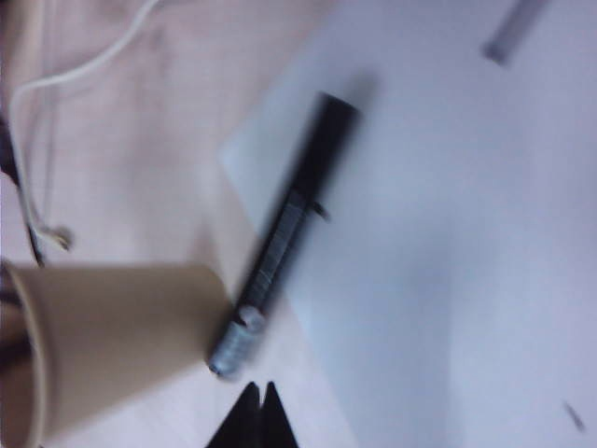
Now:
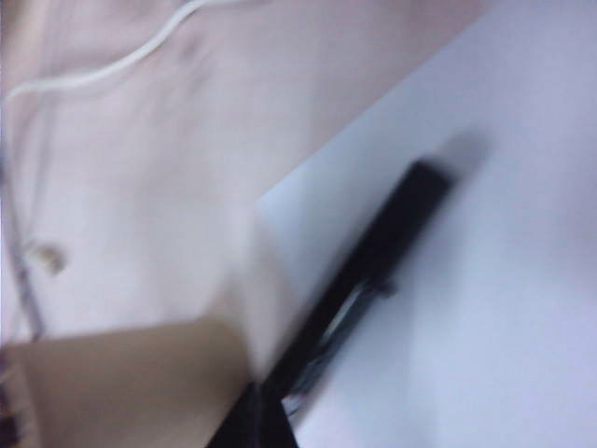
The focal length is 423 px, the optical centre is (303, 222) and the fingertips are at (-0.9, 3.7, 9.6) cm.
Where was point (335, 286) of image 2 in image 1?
[278, 211]
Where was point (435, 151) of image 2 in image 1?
[339, 89]
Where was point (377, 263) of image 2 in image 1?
[308, 187]
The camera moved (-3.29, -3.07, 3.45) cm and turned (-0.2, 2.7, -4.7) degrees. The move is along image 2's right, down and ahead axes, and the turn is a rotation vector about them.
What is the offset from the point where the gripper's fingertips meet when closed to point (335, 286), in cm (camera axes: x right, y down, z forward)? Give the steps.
In image 1: (278, 211)
Lens distortion: small
Corrected for the turn = (278, 211) rotated by (0.2, -2.7, 4.7) degrees = (259, 207)
Disparity in y = 207 - 286 = -79 px
Pixels from centre = 207 - 222 = -15 px
Depth = (focal length · move down - pixels from centre · move ahead) / disparity = (423 · (-3.07) - (-15) · 3.45) / (-79) = (-1298.61 - (-51.75)) / (-79) = -1246.86 / (-79) = 15.8 cm
Right of the camera = (x - centre x) · depth / focal length = (335 - 303) · 15.8 / 423 = 1.2 cm
Down from the camera = (y - centre y) · depth / focal length = (286 - 222) · 15.8 / 423 = 2.4 cm
From the fingertips = (right, down, depth) - fingertips = (1.2, 2.4, 15.8) - (-0.9, 3.7, 9.6) = (2.1, -1.3, 6.2) cm
Would closing now pinch that exact spot? no
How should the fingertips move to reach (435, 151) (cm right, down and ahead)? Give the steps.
In image 1: (339, 89)
Lens distortion: small
Corrected for the turn = (339, 89) rotated by (0.2, -2.7, 4.7) degrees = (330, 90)
Disparity in x = 330 - 435 = -105 px
Pixels from centre = 330 - 303 = 27 px
Depth = (focal length · move right - pixels from centre · move ahead) / disparity = (423 · (-3.29) - 27 · 3.45) / (-105) = (-1391.67 - 93.15) / (-105) = -1484.82 / (-105) = 14.1 cm
Right of the camera = (x - centre x) · depth / focal length = (435 - 303) · 14.1 / 423 = 4.4 cm
Down from the camera = (y - centre y) · depth / focal length = (151 - 222) · 14.1 / 423 = -2.4 cm
From the fingertips = (right, down, depth) - fingertips = (4.4, -2.4, 14.1) - (-0.9, 3.7, 9.6) = (5.3, -6.1, 4.5) cm
Would closing now pinch that exact spot? no
